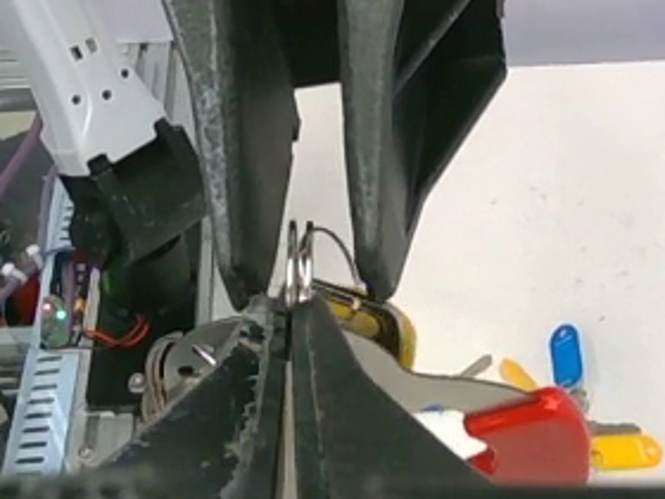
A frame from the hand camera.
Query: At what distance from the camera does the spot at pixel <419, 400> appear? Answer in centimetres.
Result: roughly 16.3 centimetres
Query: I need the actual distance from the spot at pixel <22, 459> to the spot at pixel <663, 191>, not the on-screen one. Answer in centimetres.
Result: roughly 51.3 centimetres
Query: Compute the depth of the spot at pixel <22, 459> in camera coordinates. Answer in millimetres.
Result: roughly 580 millimetres
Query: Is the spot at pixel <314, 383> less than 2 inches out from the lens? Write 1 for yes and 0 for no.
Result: 0
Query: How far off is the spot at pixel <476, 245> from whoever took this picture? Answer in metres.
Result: roughly 0.696 metres
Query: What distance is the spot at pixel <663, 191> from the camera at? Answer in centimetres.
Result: roughly 73.3 centimetres
